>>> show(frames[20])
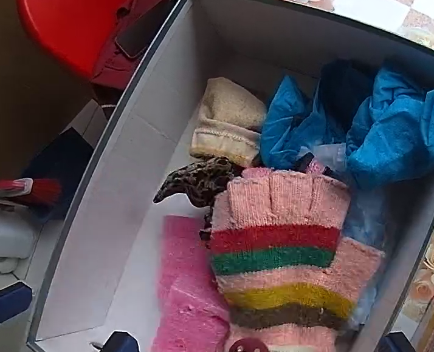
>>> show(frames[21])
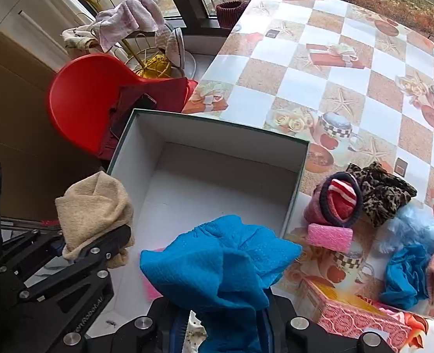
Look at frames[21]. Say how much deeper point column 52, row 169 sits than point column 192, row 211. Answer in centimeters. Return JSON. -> {"estimate_cm": 49.1}
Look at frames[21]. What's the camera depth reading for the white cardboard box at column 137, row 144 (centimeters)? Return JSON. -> {"estimate_cm": 29.9}
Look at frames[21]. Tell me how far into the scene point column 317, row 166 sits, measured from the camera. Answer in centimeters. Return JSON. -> {"estimate_cm": 30.3}
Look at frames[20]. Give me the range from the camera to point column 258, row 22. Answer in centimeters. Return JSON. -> {"estimate_cm": 26.0}
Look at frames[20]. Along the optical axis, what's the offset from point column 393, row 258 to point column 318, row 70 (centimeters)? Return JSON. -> {"estimate_cm": 7.0}
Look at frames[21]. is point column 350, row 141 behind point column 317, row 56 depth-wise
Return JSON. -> {"estimate": false}
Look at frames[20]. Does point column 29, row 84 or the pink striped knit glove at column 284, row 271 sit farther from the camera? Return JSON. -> {"estimate": "point column 29, row 84"}
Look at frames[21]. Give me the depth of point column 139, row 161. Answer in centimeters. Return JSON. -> {"estimate_cm": 31.2}
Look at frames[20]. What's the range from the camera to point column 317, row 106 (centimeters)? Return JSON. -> {"estimate_cm": 25.4}
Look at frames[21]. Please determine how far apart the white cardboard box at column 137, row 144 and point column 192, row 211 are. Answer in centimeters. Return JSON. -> {"estimate_cm": 11.6}
